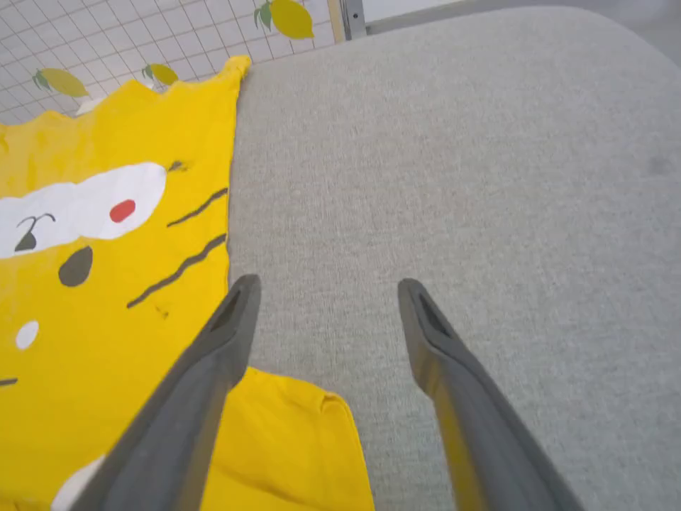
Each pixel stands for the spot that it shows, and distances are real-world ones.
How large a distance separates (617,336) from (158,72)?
0.97 meters

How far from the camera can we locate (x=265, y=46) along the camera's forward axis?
77.4 cm

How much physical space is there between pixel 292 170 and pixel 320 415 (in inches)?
6.30

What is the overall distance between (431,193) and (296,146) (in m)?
0.11

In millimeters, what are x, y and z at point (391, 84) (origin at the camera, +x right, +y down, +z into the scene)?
(41, -138, 285)

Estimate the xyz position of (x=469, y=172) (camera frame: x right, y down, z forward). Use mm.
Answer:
(80, -51, 222)

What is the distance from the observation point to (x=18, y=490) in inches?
6.07

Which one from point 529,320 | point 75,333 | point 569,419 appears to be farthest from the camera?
point 75,333

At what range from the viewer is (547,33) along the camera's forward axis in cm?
29.9

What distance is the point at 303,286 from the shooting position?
195mm

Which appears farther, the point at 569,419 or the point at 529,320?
the point at 529,320

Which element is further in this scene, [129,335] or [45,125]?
[45,125]

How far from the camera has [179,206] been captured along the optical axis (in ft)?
0.79

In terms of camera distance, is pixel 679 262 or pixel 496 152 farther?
pixel 496 152

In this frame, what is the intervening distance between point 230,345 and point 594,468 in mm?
152

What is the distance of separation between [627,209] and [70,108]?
1.15 m

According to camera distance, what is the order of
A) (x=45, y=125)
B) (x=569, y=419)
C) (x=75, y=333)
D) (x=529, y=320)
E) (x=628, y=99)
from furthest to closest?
(x=45, y=125)
(x=628, y=99)
(x=75, y=333)
(x=529, y=320)
(x=569, y=419)

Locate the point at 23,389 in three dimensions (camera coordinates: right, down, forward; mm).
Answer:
(-184, 79, 186)

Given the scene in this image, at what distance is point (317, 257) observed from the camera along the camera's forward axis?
0.20 meters

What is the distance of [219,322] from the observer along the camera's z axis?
0.09m

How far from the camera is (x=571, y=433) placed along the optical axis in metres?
0.15

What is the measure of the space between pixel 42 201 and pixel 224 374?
30.6 cm

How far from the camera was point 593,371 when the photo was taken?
16.1cm
